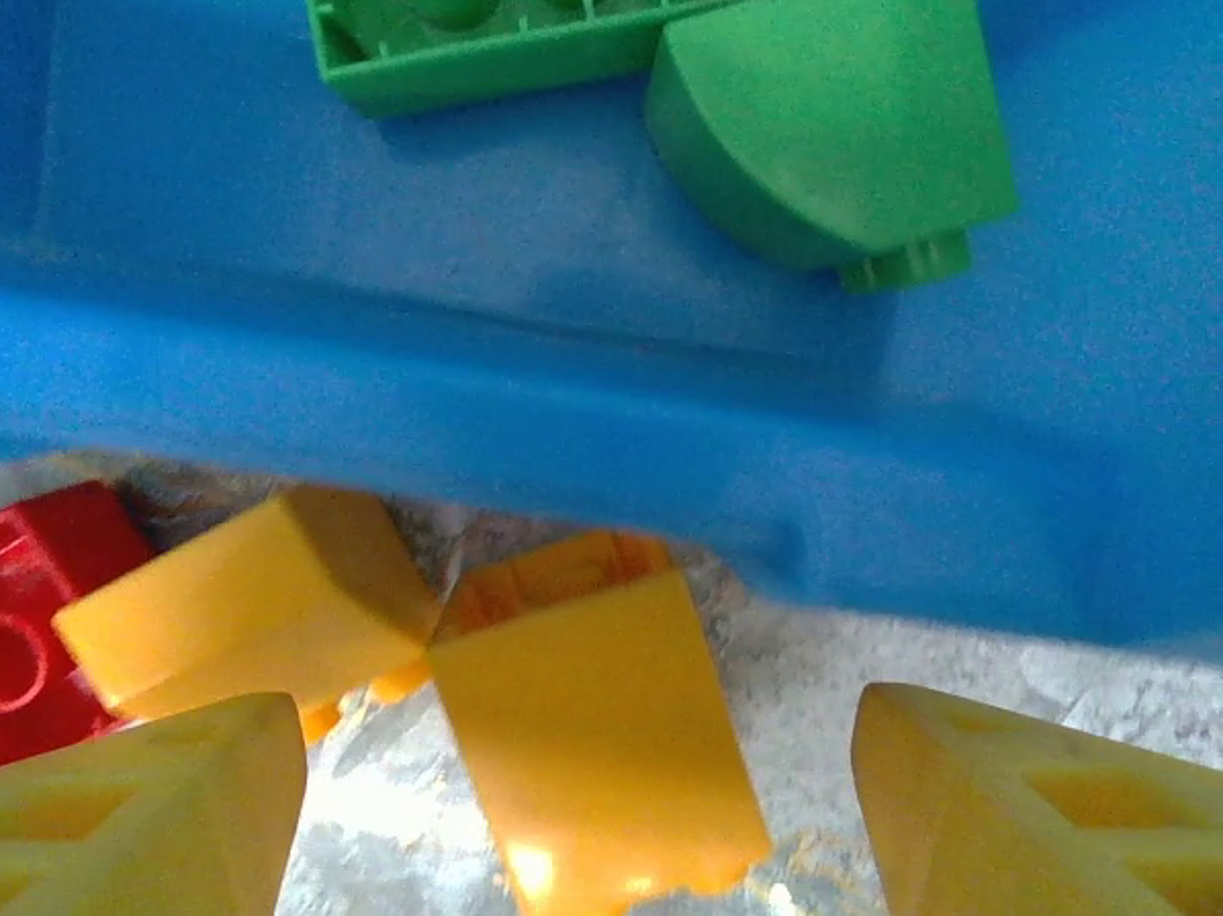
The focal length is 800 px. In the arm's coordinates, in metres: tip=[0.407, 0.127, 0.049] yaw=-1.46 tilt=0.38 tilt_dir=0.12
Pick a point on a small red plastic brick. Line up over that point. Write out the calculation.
Small red plastic brick: at (3, 696)
Spot straight below the gripper: (580, 728)
Offset right in the picture: about -0.076 m
Offset up in the picture: about 0.001 m
Picture right, in the arm's axes = (cos(yaw), sin(yaw)) = (cos(-1.46), sin(-1.46)) = (0.111, -0.994)
Picture up, in the arm's axes = (-sin(yaw), cos(yaw)) = (0.994, 0.111)
Move = offset right * picture right + offset up * picture up = -0.076 * (0.111, -0.994) + 0.001 * (0.994, 0.111) = (-0.007, 0.076) m
New position = tip + move = (0.407, 0.127) + (-0.007, 0.076) = (0.400, 0.203) m
Distance to move = sqrt((-0.007)^2 + 0.076^2) = 0.076 m
Lined up before moving (within 0.02 m)? 0.076 >= 0.02, so no
